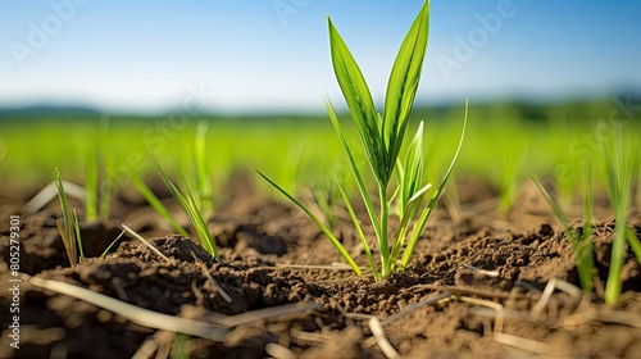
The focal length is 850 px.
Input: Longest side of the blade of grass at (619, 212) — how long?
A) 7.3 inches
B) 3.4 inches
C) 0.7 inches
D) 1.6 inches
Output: B)
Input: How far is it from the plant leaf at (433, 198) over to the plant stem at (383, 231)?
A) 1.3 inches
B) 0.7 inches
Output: A)
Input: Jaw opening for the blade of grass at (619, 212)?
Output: 0.2 inches
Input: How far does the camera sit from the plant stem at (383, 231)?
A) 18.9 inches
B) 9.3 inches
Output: A)
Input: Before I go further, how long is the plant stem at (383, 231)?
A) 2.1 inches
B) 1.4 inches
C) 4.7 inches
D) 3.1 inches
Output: A)
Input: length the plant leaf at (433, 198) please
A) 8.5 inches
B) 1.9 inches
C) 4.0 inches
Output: C)
